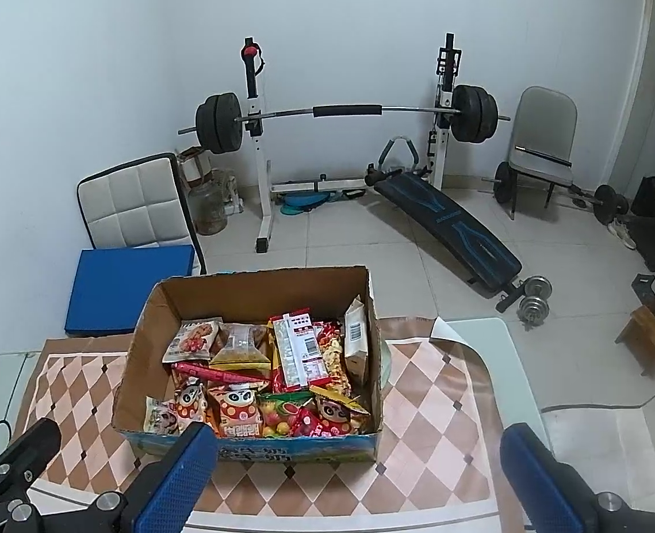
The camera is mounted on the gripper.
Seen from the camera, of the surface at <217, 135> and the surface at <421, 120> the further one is the surface at <421, 120>.
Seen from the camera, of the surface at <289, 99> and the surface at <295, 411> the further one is the surface at <289, 99>.
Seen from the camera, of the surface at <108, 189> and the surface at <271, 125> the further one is the surface at <271, 125>.
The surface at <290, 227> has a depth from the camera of 2.13 meters.
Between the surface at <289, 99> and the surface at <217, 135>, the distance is 0.53 meters.
